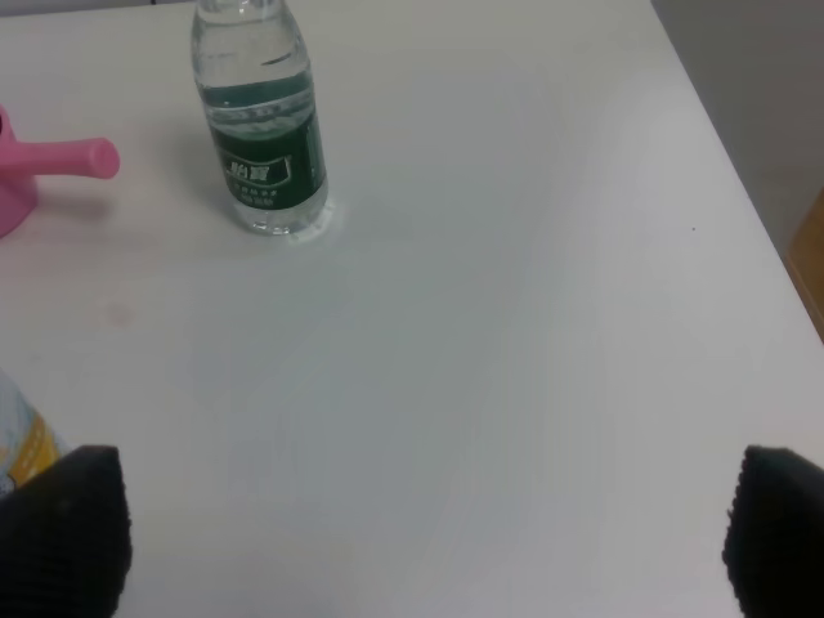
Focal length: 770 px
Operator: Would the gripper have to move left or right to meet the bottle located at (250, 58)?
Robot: left
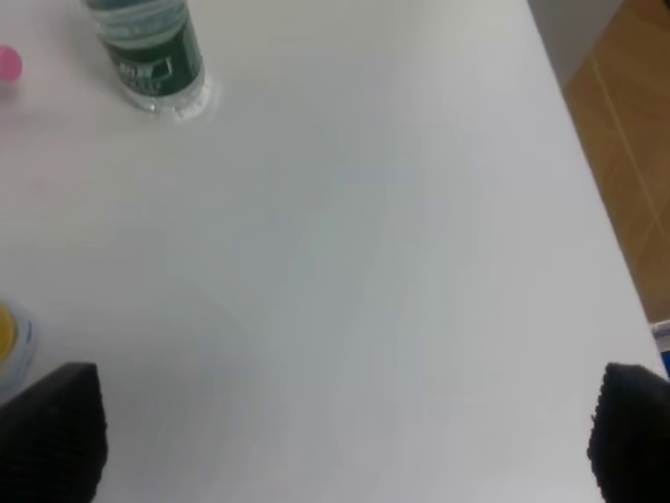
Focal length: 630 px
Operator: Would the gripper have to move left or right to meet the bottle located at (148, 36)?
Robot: left
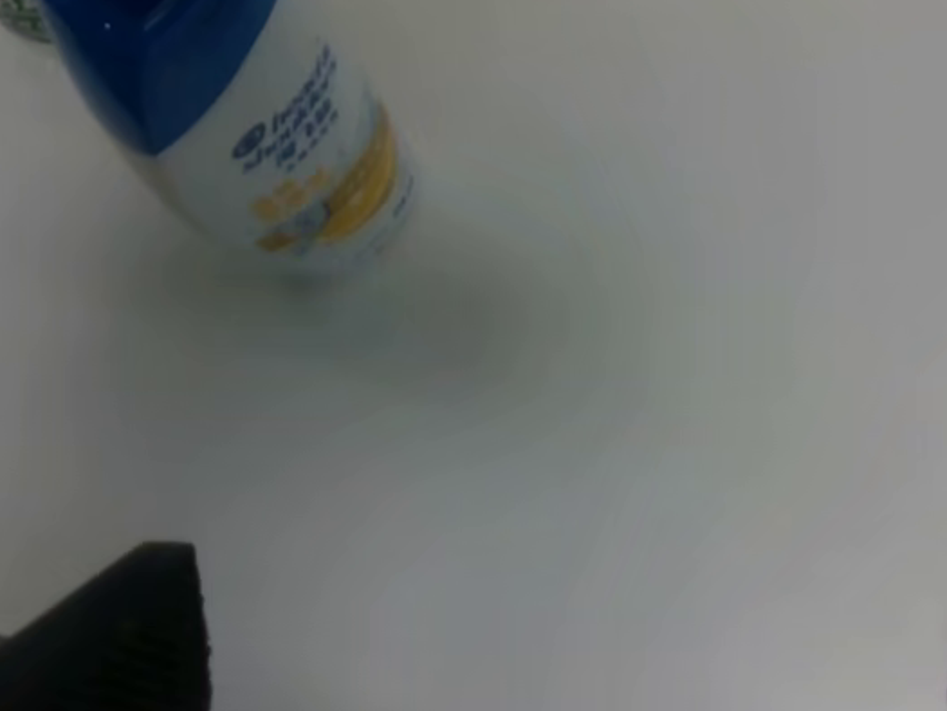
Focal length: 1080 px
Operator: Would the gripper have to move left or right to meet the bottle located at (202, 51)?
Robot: left
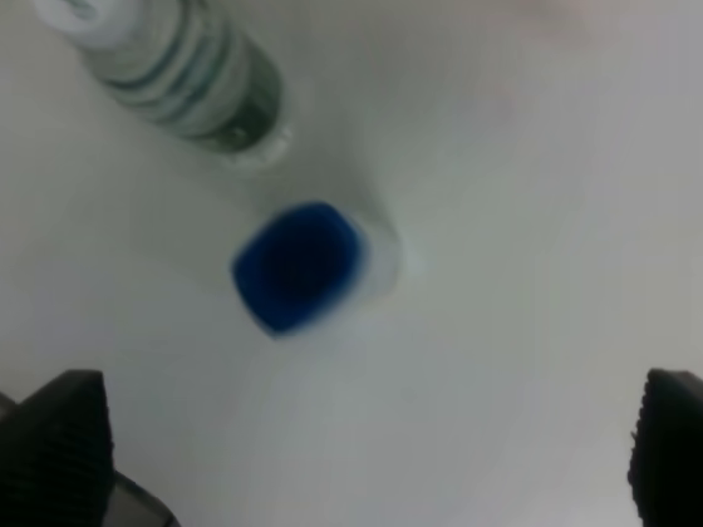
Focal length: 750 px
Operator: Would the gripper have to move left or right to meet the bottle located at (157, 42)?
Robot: left
